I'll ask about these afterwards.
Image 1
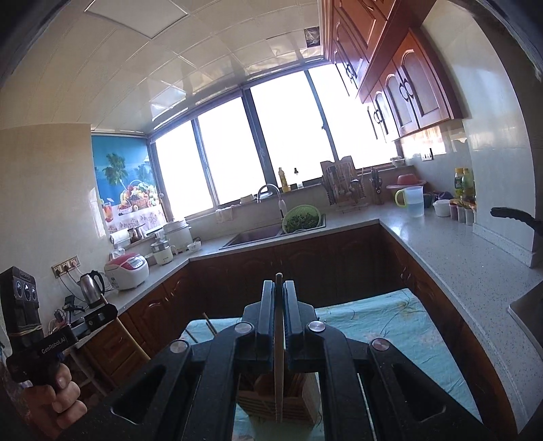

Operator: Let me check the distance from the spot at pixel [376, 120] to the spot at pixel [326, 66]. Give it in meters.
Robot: 0.84
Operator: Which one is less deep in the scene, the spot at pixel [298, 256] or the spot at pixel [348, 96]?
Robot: spot at pixel [298, 256]
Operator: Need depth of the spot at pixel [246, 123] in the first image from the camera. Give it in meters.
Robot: 1.93
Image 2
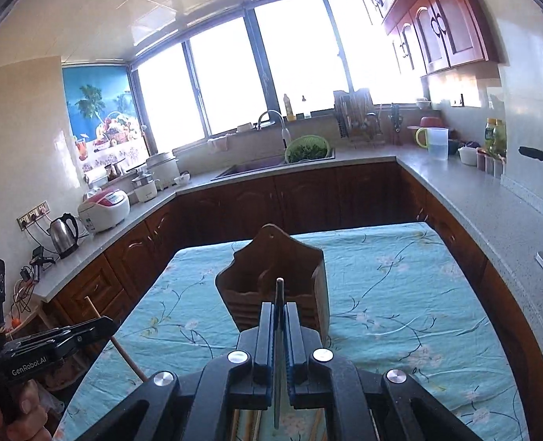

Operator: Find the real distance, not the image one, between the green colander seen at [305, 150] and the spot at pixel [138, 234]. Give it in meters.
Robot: 1.19
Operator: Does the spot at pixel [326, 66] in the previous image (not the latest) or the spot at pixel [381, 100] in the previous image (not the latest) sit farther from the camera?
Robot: spot at pixel [326, 66] in the previous image (not the latest)
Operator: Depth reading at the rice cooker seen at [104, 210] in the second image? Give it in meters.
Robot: 1.11
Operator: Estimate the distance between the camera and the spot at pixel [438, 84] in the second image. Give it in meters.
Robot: 1.31
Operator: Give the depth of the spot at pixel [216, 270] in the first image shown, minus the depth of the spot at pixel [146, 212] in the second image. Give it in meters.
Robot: 0.23
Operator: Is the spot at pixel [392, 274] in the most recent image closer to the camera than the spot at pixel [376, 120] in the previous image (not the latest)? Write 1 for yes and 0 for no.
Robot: 1
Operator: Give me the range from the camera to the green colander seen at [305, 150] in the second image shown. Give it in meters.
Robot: 1.59
